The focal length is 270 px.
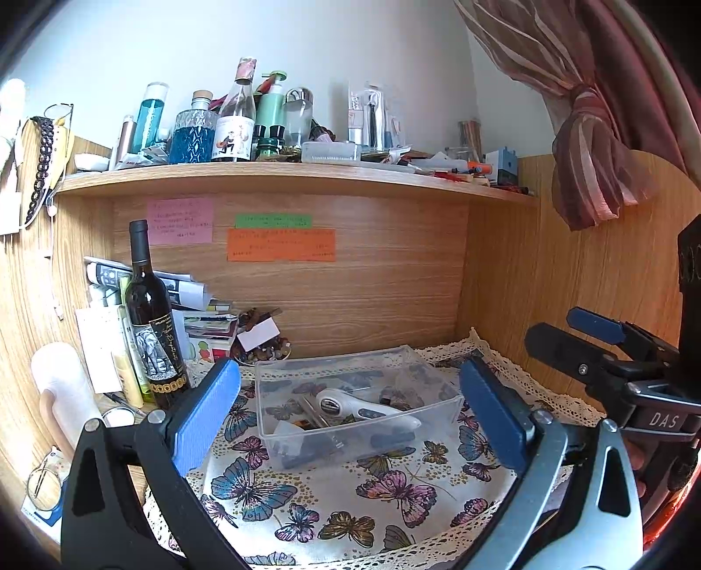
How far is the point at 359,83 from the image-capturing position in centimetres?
41.0

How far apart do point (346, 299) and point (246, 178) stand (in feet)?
1.10

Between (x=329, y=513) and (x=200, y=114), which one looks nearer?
(x=329, y=513)

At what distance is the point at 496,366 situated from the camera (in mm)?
481

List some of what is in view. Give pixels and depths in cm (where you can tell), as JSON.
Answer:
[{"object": "clear plastic bin", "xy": [438, 405]}, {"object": "butterfly-print cloth", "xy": [332, 500], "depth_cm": 22.0}, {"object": "dark wine bottle", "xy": [151, 324], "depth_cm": 27.6}, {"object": "white cylinder", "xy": [61, 390]}, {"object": "wooden shelf", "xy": [280, 175], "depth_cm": 26.6}]

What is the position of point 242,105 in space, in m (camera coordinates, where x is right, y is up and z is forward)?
(-0.140, 0.228, 0.269)

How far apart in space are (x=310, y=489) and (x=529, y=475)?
27.8cm

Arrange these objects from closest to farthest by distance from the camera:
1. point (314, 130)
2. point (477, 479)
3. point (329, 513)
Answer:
point (329, 513) → point (477, 479) → point (314, 130)

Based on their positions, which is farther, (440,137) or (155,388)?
(440,137)

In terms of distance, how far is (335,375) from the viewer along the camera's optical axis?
0.48 metres

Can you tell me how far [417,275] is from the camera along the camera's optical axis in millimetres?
586

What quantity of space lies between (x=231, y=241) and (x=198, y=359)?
8.71 inches

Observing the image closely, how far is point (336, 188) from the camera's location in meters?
0.40

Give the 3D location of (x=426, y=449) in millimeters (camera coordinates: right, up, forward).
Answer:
(100, -221, 299)

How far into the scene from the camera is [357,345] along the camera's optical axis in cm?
58.3

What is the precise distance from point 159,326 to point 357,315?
388 mm

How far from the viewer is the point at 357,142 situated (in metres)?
0.45

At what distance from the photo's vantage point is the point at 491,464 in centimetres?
25.2
